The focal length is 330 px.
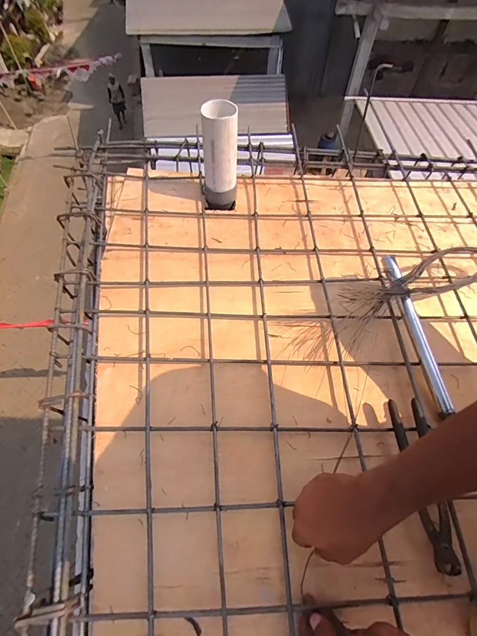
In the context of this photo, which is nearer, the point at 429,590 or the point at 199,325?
the point at 429,590

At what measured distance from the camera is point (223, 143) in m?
0.718

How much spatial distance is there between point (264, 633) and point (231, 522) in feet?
0.417

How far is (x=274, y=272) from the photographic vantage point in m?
0.730

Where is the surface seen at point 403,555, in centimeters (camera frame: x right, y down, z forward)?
(22.8, 32.9, 45.6)

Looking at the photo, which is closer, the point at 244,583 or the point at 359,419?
the point at 244,583

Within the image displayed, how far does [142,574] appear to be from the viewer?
43.9 cm

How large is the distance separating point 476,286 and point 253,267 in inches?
19.55

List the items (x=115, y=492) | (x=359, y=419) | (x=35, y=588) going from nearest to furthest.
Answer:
(x=35, y=588), (x=115, y=492), (x=359, y=419)

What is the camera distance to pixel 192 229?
0.789m

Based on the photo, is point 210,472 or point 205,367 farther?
point 205,367

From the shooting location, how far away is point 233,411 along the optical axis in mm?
549

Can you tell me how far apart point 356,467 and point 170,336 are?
390mm

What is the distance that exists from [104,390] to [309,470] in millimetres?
366

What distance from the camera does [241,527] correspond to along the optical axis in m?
0.466

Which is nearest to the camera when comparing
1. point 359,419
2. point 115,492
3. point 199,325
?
point 115,492

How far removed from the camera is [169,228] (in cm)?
79.5

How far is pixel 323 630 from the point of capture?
375mm

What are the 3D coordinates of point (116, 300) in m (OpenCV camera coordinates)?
(-0.249, -0.035, 0.669)

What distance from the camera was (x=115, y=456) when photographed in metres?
0.516

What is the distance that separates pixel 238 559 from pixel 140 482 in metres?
0.177

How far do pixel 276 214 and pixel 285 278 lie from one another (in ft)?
0.671

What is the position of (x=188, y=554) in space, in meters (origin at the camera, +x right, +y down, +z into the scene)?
(-0.070, 0.327, 0.455)
